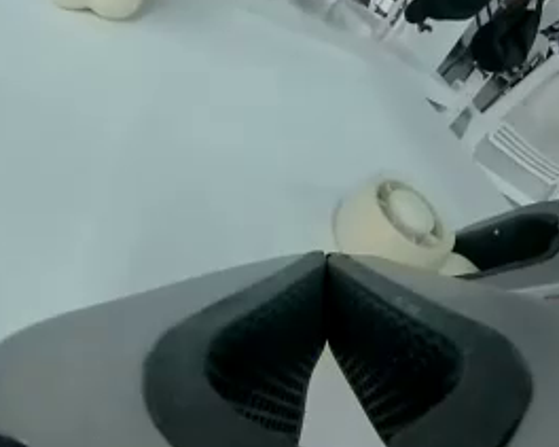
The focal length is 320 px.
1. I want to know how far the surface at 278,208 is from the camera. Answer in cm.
20.5 cm.
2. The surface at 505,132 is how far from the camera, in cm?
85.8 cm.
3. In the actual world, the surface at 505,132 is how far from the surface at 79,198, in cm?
111.5 cm.
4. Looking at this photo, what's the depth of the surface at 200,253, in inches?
6.5 in.
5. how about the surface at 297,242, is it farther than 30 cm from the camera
No.
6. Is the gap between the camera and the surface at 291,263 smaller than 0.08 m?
No.
